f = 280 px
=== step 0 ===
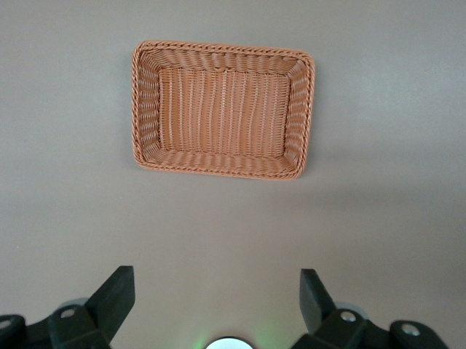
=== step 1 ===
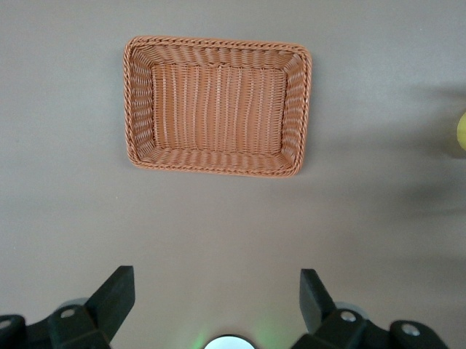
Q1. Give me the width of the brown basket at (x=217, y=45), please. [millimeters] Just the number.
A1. 245

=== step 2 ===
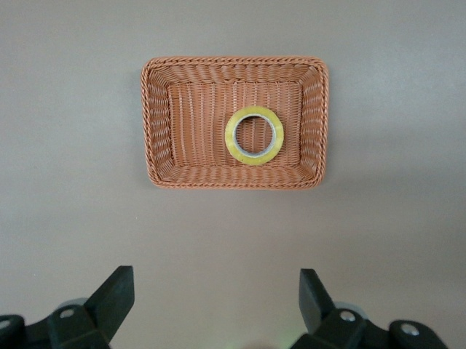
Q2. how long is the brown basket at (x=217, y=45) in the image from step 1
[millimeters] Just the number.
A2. 347

